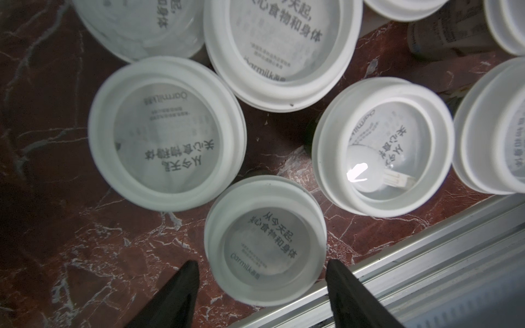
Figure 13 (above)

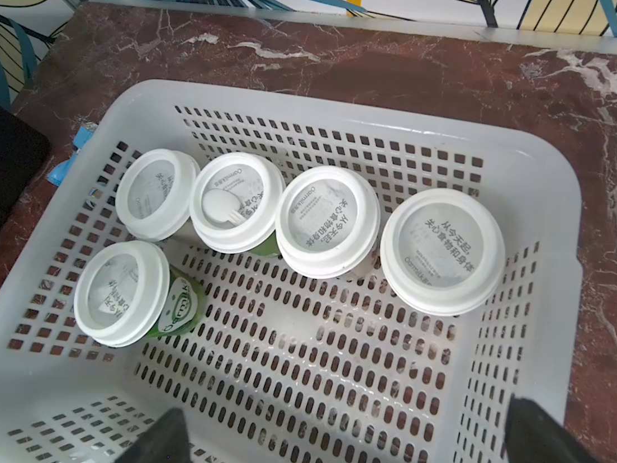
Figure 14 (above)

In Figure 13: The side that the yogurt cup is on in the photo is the left.
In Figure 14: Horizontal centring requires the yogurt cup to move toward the left.
